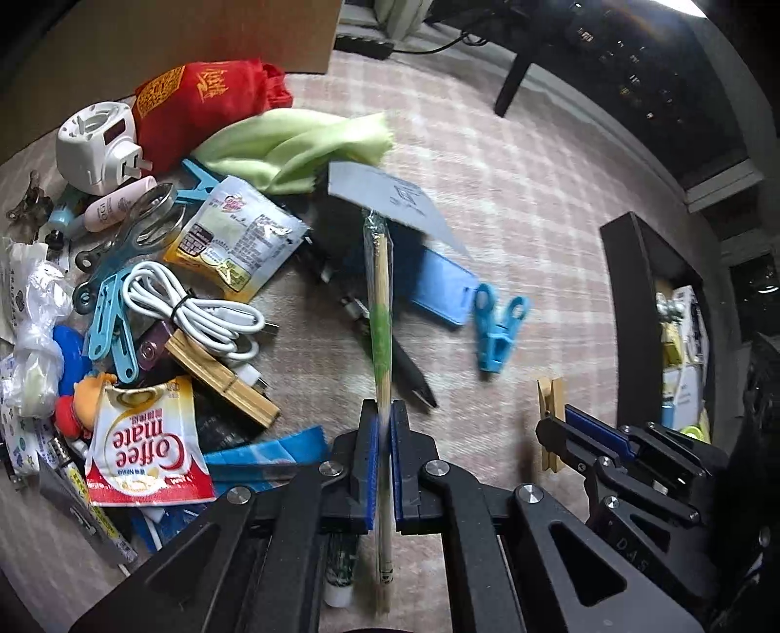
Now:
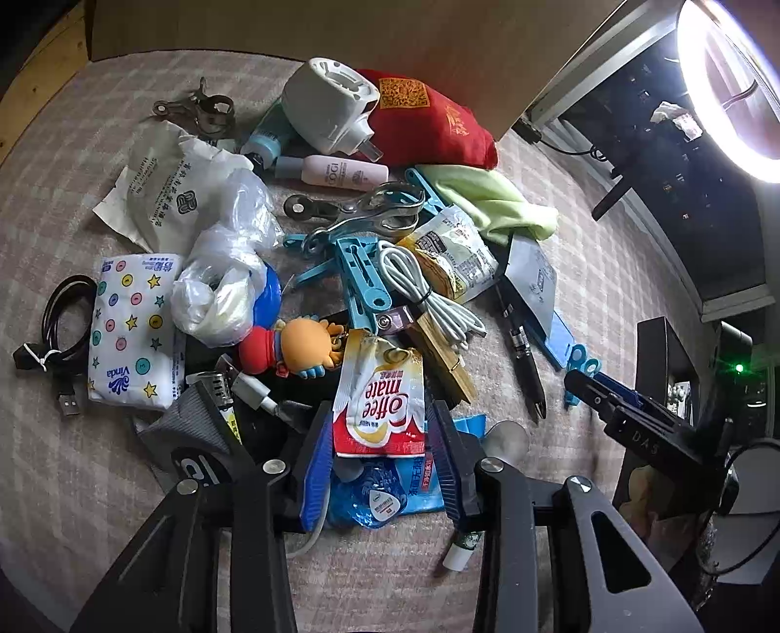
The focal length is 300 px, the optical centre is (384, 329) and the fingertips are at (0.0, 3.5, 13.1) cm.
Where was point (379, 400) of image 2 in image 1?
[138, 446]
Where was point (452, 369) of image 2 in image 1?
[224, 391]
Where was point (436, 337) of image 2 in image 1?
[193, 357]
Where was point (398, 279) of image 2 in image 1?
[141, 303]
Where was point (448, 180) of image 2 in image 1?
[222, 151]
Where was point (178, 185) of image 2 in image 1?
[13, 290]
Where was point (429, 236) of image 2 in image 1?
[191, 231]
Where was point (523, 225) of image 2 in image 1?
[324, 153]
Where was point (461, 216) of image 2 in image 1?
[232, 186]
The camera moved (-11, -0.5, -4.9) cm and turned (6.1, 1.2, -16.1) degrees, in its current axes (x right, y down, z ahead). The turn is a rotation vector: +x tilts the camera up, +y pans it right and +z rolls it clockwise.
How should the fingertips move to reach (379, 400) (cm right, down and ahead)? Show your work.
Same point in image 1: (138, 446)
Lens distortion: too large to triangulate
Depth by eye ≈ 12.3 cm
Right of the camera = (x - centre x) × depth / focal length = (379 - 384) × 12.3 / 300 = -0.2 cm
Down from the camera = (y - centre y) × depth / focal length = (400 - 329) × 12.3 / 300 = 2.9 cm
Offset = (right, down, depth) - fingertips = (-0.2, 2.9, 12.3) - (0.0, 3.5, 13.1) = (-0.2, -0.6, -0.8) cm
Would the fingertips close on that exact spot? yes
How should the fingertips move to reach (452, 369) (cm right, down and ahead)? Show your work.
Same point in image 1: (224, 391)
Lens distortion: significant, but it mostly cancels in the depth
Without the rotation = (224, 391) rotated by (-6.1, -1.2, 16.1) degrees = (197, 376)
Shift in x = 197 - 452 = -255 px
Pixels from centre = 197 - 384 = -187 px
Depth = (focal length × move right - pixels from centre × move ahead) / shift = (300 × (-11) - (-187) × (-4.9)) / (-255) = (-3300 - 916.3) / (-255) = -4216.3 / (-255) = 16.5 cm
Right of the camera = (x - centre x) × depth / focal length = (452 - 384) × 16.5 / 300 = 3.7 cm
Down from the camera = (y - centre y) × depth / focal length = (369 - 329) × 16.5 / 300 = 2.2 cm
Offset = (right, down, depth) - fingertips = (3.7, 2.2, 16.5) - (0.0, 3.5, 13.1) = (3.7, -1.3, 3.4) cm
Would the fingertips close on that exact spot? no
